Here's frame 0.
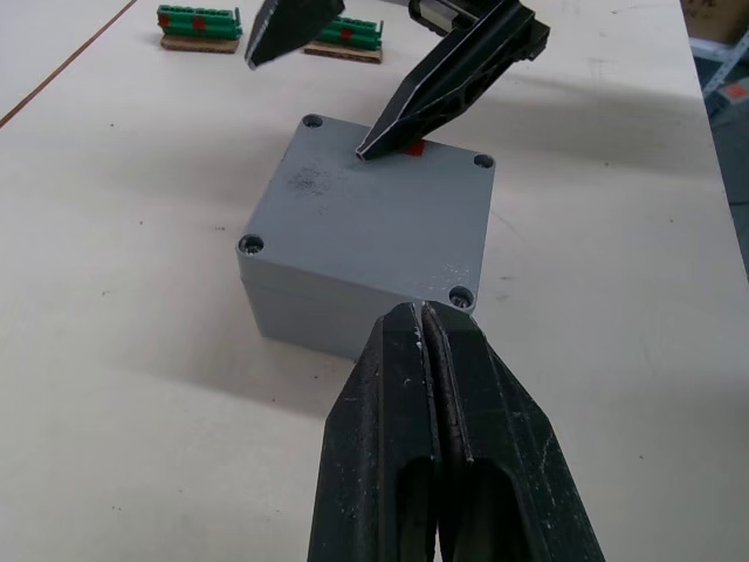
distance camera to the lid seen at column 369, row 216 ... 14.8 centimeters
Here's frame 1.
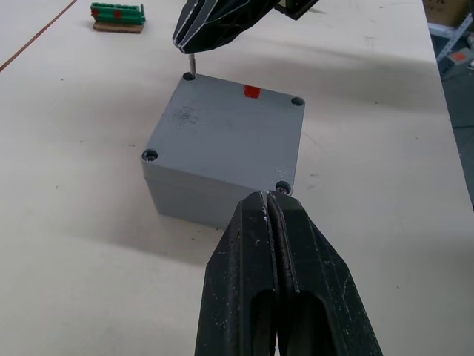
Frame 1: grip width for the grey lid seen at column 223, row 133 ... 7.2 centimeters
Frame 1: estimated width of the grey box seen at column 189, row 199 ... 7.2 centimeters
